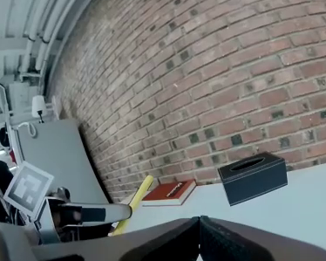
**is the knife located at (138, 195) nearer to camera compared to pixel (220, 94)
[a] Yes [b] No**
[a]

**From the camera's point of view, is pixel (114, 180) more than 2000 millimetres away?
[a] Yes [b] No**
[b]

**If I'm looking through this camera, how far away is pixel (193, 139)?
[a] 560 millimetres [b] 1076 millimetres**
[a]

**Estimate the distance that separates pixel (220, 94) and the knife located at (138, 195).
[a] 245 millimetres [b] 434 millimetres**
[b]

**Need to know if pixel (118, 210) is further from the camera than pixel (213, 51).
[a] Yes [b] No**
[b]

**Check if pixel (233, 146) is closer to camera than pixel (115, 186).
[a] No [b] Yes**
[b]

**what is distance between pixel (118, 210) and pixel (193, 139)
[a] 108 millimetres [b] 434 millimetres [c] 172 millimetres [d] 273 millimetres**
[b]

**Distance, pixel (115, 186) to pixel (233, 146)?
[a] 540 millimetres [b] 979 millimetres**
[b]

